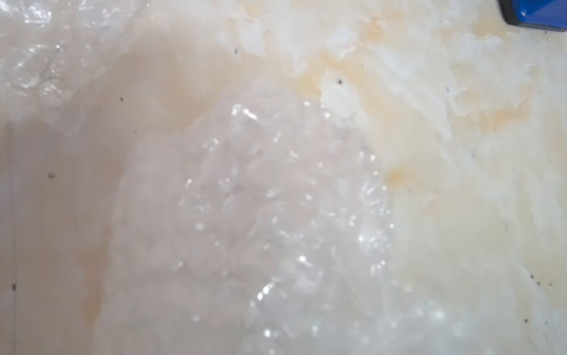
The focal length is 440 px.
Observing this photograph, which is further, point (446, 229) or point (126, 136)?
point (446, 229)

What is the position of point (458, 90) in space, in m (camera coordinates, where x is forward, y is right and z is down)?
(0.252, 0.089, -0.043)

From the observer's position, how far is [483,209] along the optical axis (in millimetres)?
240

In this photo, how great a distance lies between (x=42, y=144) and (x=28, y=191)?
15 mm

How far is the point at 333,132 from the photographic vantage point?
0.642 feet

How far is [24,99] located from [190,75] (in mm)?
60

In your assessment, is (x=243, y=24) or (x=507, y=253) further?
(x=507, y=253)

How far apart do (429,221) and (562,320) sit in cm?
9.6

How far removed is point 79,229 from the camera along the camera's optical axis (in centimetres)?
13.3

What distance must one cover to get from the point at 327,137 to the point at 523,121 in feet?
0.48

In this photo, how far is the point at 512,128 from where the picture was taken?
270 mm

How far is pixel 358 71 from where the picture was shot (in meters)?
0.21

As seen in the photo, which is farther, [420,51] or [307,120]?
[420,51]

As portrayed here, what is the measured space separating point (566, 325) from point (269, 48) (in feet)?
0.67

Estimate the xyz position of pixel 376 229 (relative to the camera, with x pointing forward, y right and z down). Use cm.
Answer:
(19.7, 3.7, 2.0)

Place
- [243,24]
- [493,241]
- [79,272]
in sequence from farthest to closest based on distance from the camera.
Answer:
[493,241]
[243,24]
[79,272]

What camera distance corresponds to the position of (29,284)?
0.403ft

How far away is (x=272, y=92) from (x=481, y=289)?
0.13 m

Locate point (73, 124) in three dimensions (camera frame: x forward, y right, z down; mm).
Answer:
(138, -69, -16)

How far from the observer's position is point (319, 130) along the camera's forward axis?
0.626 ft

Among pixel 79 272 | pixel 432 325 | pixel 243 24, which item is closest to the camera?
pixel 79 272

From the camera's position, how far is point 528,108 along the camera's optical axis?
28.3 centimetres

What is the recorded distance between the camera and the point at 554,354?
24.4 cm
